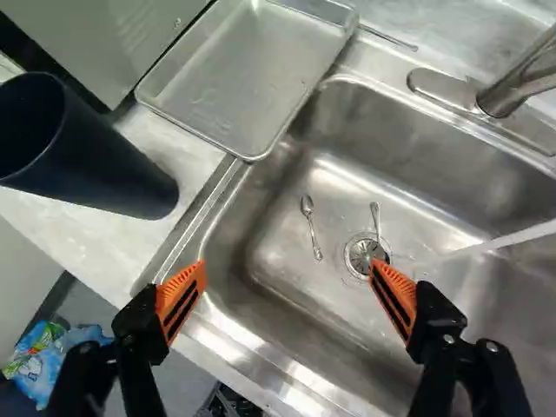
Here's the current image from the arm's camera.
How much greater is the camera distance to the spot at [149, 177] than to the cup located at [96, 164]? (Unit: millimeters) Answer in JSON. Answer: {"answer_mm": 60}
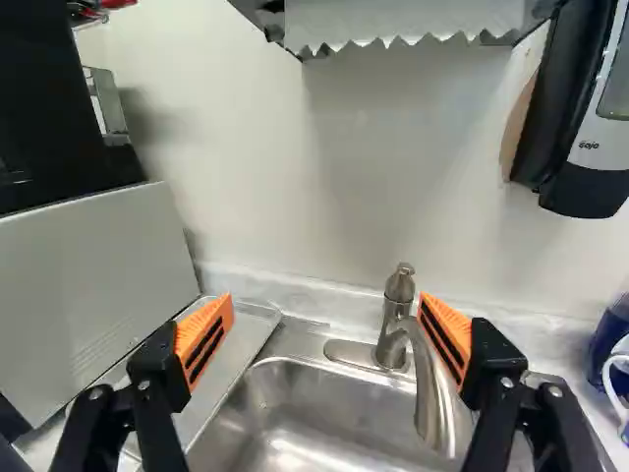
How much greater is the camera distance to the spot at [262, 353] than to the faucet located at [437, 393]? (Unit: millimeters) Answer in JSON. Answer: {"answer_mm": 268}
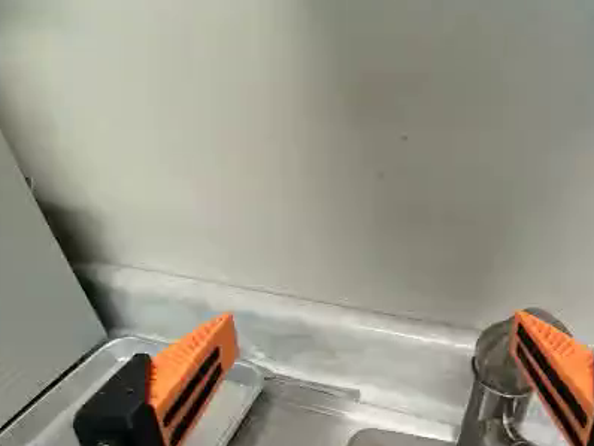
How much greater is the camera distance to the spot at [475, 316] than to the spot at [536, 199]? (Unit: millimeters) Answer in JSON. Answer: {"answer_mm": 77}
